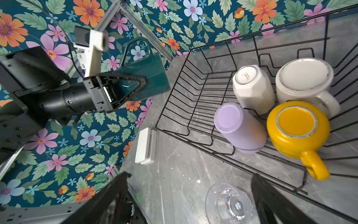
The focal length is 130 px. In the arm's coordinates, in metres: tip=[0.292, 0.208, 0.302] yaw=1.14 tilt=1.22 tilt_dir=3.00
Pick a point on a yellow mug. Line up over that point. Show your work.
Yellow mug: pixel (296, 131)
Going straight down, the gripper lands at: (266, 198)
Gap right in the image: about 0.092 m
Gap up in the image: about 0.072 m
Image right, in the arm's axes = (cos(yaw), sin(yaw)) = (cos(1.14), sin(1.14)) = (0.418, 0.909)
Image up, in the arm's axes = (-sin(yaw), cos(yaw)) = (-0.909, 0.418)
Move = gap right * image right + gap up * image up = 0.092 * (0.418, 0.909) + 0.072 * (-0.909, 0.418) = (-0.027, 0.114) m
New position = tip + move = (0.292, 0.208) + (-0.027, 0.114) = (0.265, 0.322) m
Distance to move = sqrt((-0.027)^2 + 0.114^2) = 0.117 m
Lined up before the move (within 0.02 m)? 0.117 >= 0.02, so no
